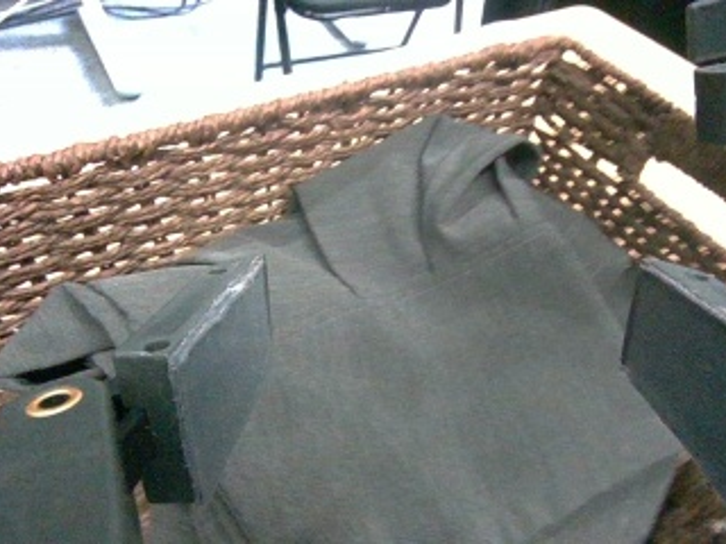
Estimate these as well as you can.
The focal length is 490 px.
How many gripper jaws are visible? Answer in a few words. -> Two jaws
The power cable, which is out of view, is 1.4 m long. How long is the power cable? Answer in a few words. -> 1.4 m
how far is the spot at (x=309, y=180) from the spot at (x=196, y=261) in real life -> 7 cm
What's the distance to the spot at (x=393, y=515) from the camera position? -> 18 cm
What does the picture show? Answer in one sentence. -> A robot gripper's two dark jaws are over a dark grey cloth lying in a brown woven basket.
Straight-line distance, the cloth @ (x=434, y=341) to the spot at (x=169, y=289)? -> 12 cm
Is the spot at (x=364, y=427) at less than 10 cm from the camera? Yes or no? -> no
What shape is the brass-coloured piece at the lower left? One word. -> Ring
